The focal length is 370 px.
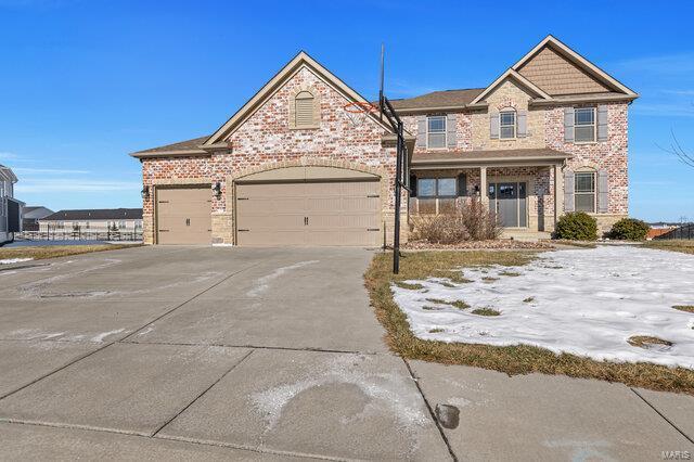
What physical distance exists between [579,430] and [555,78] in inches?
826

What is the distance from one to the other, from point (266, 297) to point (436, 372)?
11.2 ft

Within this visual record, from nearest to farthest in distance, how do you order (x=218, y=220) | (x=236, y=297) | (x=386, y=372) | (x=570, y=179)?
(x=386, y=372)
(x=236, y=297)
(x=218, y=220)
(x=570, y=179)

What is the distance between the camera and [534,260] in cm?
934

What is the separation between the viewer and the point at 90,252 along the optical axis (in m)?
12.2

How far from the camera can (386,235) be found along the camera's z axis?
13367 mm

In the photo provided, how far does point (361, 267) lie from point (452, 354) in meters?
5.22

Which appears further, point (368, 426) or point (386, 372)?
point (386, 372)

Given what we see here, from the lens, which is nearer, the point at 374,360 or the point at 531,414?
the point at 531,414

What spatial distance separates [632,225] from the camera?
1597 cm

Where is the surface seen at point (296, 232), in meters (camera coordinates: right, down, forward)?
(-1.89, 0.06, 13.96)

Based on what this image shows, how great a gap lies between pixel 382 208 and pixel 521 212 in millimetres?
8227

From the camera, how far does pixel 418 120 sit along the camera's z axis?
18969 millimetres

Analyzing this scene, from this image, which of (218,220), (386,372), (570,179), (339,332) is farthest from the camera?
(570,179)

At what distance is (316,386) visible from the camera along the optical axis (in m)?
2.86

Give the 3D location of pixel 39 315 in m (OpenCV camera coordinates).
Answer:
(-4.19, 1.14, 5.07)

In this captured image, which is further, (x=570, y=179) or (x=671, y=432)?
(x=570, y=179)

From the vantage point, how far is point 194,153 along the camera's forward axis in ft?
48.4

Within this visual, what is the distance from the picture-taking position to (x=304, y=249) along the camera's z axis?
1245 centimetres

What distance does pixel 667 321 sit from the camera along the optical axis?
4199mm

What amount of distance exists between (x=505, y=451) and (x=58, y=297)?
6896mm

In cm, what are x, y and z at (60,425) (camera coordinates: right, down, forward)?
(-186, 126, 241)

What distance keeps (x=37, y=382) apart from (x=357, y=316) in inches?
126
